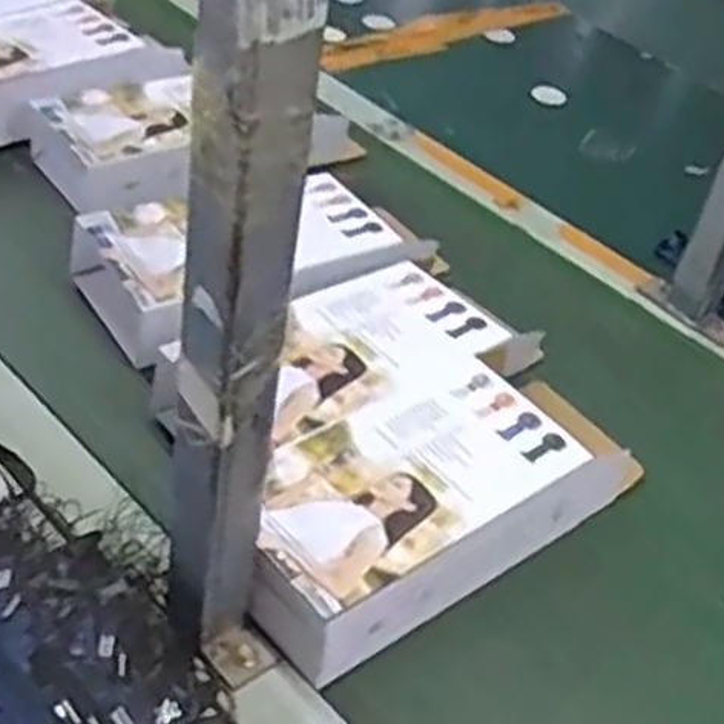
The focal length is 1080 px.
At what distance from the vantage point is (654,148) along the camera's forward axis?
1099 mm

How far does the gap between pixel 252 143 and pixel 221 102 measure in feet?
0.05

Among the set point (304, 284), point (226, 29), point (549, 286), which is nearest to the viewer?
point (226, 29)

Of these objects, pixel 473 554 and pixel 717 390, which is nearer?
pixel 473 554

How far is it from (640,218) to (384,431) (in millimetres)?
652

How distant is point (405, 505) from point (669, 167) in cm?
69.3

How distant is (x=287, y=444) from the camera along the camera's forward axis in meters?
0.56

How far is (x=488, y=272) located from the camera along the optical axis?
840 millimetres

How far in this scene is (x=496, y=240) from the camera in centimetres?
84.3

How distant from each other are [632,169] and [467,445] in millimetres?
636

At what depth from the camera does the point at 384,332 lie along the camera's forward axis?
64.0cm

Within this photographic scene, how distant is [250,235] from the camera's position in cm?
37.0

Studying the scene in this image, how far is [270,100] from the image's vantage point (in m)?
0.34

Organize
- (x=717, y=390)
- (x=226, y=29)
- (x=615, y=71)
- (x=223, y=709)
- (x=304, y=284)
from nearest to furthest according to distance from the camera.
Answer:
(x=226, y=29)
(x=223, y=709)
(x=304, y=284)
(x=717, y=390)
(x=615, y=71)

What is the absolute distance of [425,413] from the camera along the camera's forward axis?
59.0cm

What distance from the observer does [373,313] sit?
2.138 feet

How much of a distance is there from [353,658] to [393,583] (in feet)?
0.14

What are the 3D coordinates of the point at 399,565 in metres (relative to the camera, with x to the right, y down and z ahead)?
(0.018, 0.096, 0.509)

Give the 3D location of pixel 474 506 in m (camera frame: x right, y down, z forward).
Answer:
(0.057, 0.073, 0.540)

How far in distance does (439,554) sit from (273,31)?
0.28 metres

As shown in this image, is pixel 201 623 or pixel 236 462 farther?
pixel 201 623

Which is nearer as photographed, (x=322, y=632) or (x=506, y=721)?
(x=322, y=632)

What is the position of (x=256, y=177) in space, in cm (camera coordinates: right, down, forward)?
(-3.5, -6.1, 35.7)
